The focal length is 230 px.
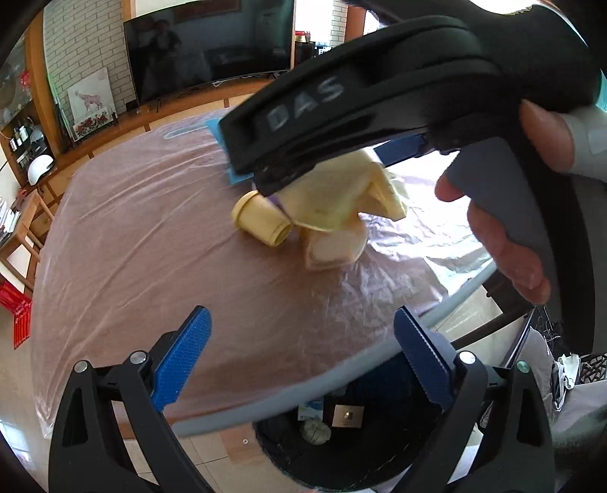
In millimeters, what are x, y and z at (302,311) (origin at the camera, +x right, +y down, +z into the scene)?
(1, 44, 161)

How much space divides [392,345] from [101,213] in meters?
0.335

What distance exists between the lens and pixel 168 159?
27.5 centimetres

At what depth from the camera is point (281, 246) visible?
193 millimetres

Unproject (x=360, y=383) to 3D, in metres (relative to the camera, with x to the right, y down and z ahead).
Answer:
(0.108, 0.244, 0.361)

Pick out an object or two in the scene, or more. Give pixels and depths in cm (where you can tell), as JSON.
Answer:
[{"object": "black trash bin", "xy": [288, 463]}, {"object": "yellow cup", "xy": [262, 220], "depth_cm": 17.4}, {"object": "small carton", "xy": [309, 412], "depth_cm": 34.3}, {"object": "crumpled wad", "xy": [315, 432], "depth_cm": 30.7}]

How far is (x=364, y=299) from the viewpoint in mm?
168

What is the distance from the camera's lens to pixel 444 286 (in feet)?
0.574

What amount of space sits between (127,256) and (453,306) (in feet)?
0.941

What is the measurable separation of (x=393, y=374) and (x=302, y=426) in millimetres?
179

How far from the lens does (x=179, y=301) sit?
0.519 feet

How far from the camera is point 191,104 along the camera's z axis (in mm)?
1216

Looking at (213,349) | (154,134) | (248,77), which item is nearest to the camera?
(213,349)

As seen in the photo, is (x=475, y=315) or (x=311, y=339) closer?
(x=311, y=339)

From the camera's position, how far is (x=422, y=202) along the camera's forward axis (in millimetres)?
240

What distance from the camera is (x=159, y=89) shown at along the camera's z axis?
1145 mm

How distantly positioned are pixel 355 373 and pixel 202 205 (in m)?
0.203

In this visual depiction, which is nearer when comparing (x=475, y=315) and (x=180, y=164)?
(x=180, y=164)
